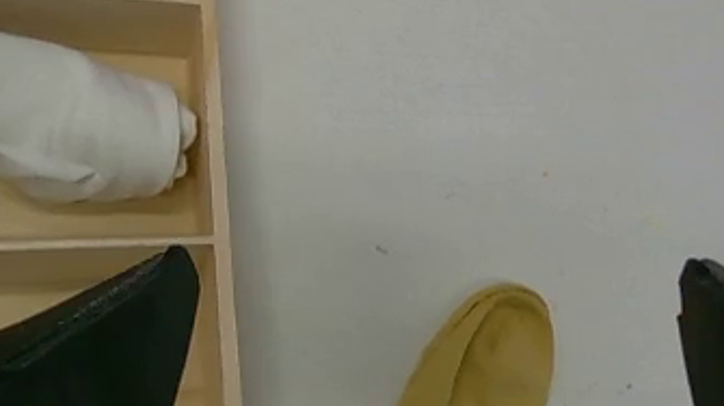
Question: What's the fingertip-to-target distance if the target is the white roll?
[A] 22.9 cm [B] 44.4 cm
Answer: [A] 22.9 cm

